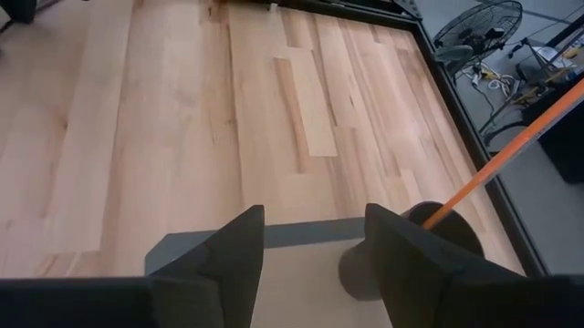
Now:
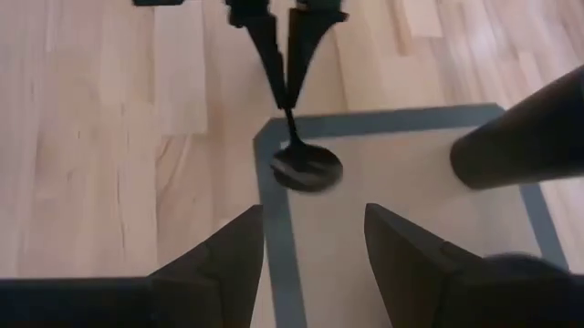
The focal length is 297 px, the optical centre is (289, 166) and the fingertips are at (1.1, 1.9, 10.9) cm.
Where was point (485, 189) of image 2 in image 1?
[369, 300]
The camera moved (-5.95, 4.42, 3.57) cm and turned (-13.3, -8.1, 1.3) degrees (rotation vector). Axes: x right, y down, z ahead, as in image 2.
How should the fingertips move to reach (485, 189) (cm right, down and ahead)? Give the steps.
Same point in image 1: (369, 300)
Lens distortion: small
Corrected for the turn = (369, 300) rotated by (13.3, 8.1, -1.3) degrees = (411, 226)
Parallax in x = 411 - 485 = -74 px
Pixels from centre = 411 - 289 = 122 px
Depth = (focal length · move right - pixels from centre · move ahead) / parallax = (297 · (-5.95) - 122 · 3.57) / (-74) = (-1767.15 - 435.54) / (-74) = -2202.69 / (-74) = 29.8 cm
Right of the camera ≈ 19.9 cm
Down from the camera ≈ 2.3 cm
Offset = (right, down, depth) - fingertips = (19.9, 2.3, 29.8) - (1.1, 1.9, 10.9) = (18.8, 0.4, 18.9) cm
Would the fingertips close on that exact spot? no
